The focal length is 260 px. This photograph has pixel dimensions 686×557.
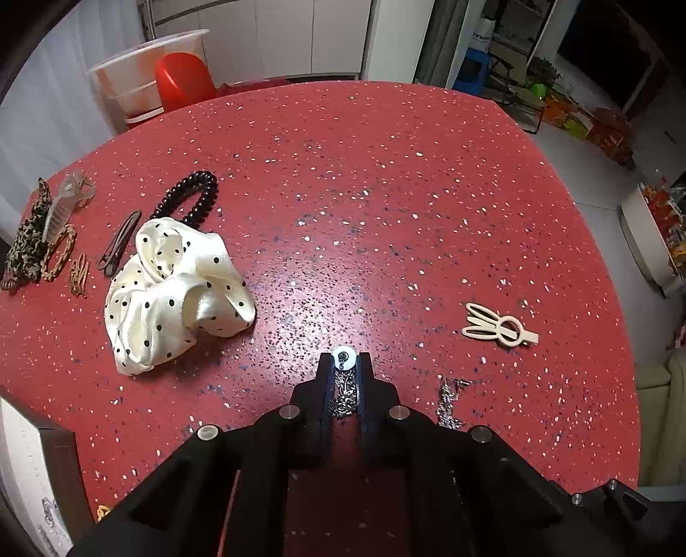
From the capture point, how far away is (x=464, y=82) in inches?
44.04

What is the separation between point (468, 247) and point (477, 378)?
8.6 cm

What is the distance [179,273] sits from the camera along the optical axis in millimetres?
93

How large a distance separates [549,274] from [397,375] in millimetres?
151

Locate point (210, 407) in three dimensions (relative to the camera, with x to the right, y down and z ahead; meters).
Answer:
(-0.070, 0.059, 0.115)

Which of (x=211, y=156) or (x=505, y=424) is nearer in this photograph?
(x=505, y=424)

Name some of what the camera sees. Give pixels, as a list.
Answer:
- silver chain (344, 392)

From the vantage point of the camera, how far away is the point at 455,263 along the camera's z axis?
15.8 centimetres

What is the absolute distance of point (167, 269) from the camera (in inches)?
4.43

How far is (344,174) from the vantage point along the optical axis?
177mm

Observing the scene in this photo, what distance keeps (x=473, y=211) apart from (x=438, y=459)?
176mm

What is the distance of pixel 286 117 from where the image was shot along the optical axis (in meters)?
0.204

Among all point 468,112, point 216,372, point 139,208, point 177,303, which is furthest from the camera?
point 468,112

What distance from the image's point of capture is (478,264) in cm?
16.0

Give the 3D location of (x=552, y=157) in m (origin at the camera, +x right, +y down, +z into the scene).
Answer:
(1.406, -0.918, 1.207)

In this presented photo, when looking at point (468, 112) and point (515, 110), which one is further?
point (515, 110)

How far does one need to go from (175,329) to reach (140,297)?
2.2cm

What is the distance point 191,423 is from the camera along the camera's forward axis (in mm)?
110
